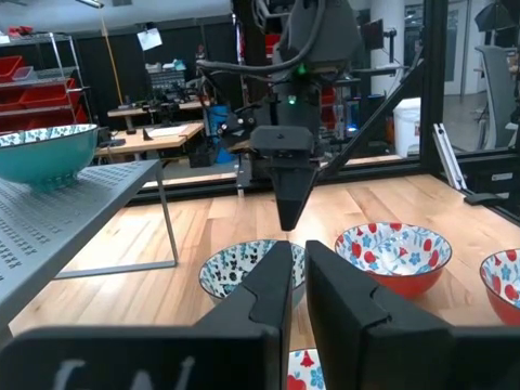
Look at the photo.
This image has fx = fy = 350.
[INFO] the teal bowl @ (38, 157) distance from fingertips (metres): 0.326
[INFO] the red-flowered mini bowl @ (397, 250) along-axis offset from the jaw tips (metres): 0.283
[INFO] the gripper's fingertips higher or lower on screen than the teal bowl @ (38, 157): lower
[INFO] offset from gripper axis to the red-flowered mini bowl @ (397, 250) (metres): right 0.146; down 0.150
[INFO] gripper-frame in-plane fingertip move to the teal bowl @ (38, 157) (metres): left 0.231; down 0.021
